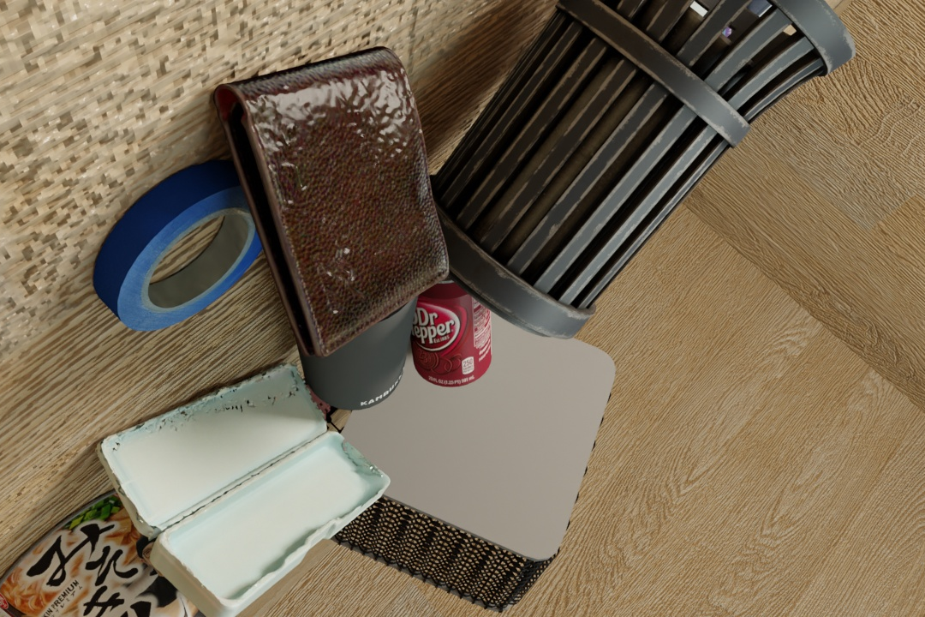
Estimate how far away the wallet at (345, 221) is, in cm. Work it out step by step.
Edge pixels: (300, 66), (384, 319)
Physical size ~ 12.1 cm
Apparent size = sqrt((384 - 300)**2 + (319 - 66)**2) = 267 px
Focal length ~ 790 px
Distance from the camera = focal length * physical size / apparent size = 790 * 12.1 / 267 = 35.8 cm
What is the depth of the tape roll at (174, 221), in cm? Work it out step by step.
Edge pixels: (102, 301), (245, 194)
Physical size ~ 8.3 cm
Apparent size = sqrt((245 - 102)**2 + (301 - 194)**2) = 179 px
Distance from the camera = focal length * physical size / apparent size = 790 * 8.3 / 179 = 36.6 cm
